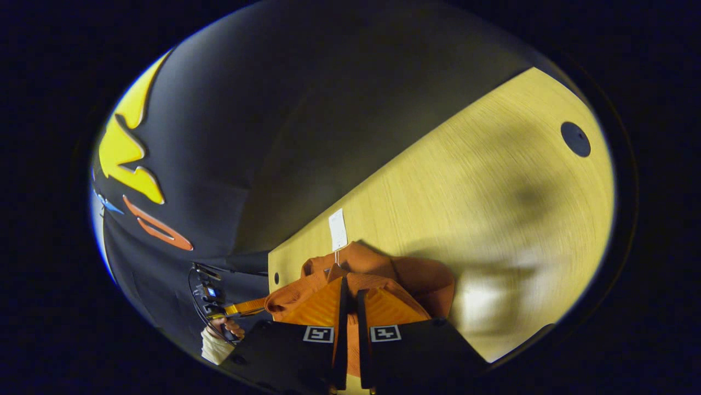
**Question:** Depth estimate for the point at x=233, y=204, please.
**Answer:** About 0.260 m

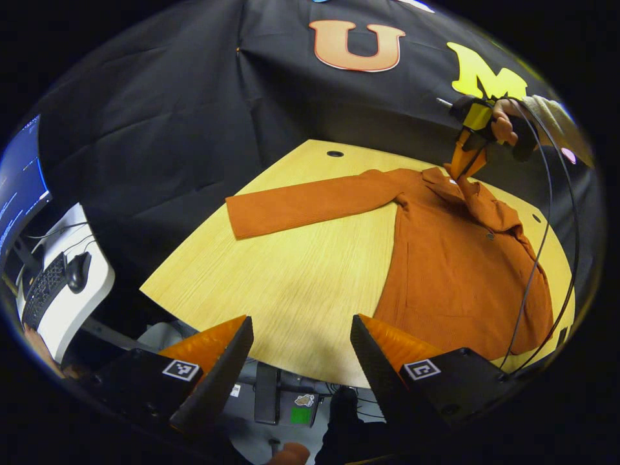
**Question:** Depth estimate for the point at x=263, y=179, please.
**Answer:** About 0.478 m

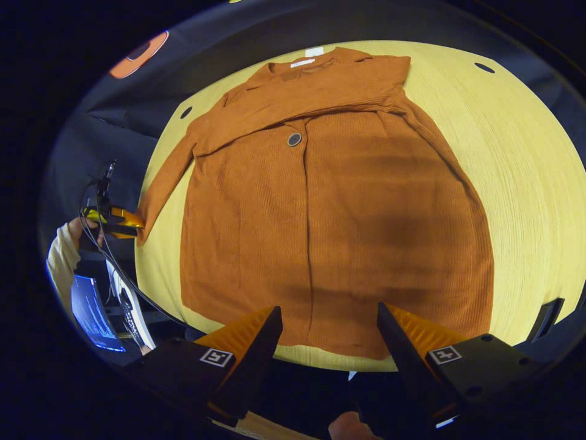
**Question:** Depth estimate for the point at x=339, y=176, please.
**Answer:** About 0.219 m

